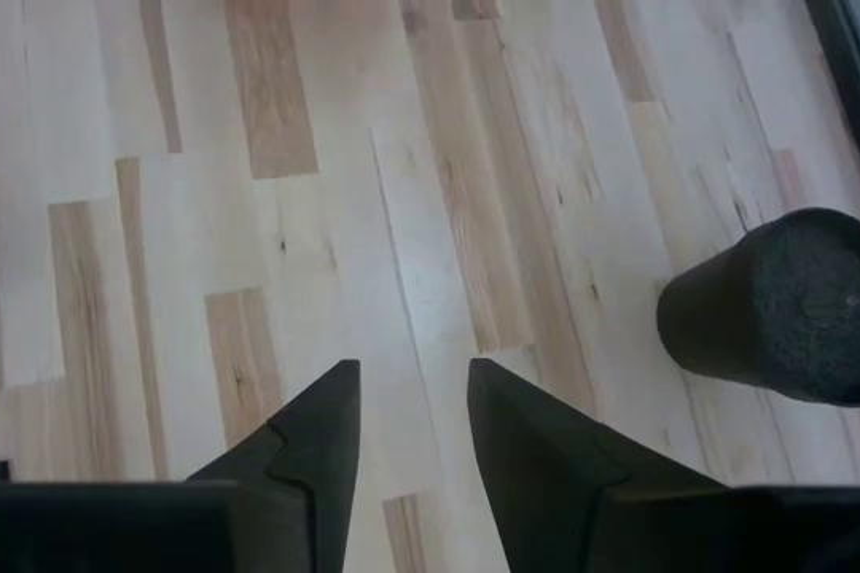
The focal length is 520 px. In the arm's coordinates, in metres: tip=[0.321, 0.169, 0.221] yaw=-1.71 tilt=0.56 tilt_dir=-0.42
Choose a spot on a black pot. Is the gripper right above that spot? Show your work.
Black pot: at (766, 311)
Where the gripper would land: (322, 381)
Error right in the picture ≈ 0.260 m
Error up in the picture ≈ 0.041 m
Picture right, in the arm's axes = (cos(yaw), sin(yaw)) = (cos(-1.71), sin(-1.71)) = (-0.139, -0.990)
Picture up, in the arm's axes = (-sin(yaw), cos(yaw)) = (0.990, -0.139)
Move = error right × picture right + error up × picture up = 0.260 × (-0.139, -0.990) + 0.041 × (0.990, -0.139) = (0.004, -0.263) m
Goal = tip + move = (0.321, 0.169) + (0.004, -0.263) = (0.325, -0.094) m
Length of the move = √(0.004² + (-0.263)²) = 0.263 m
Lined up (within 0.02 m)? 0.263 ≥ 0.02, so no
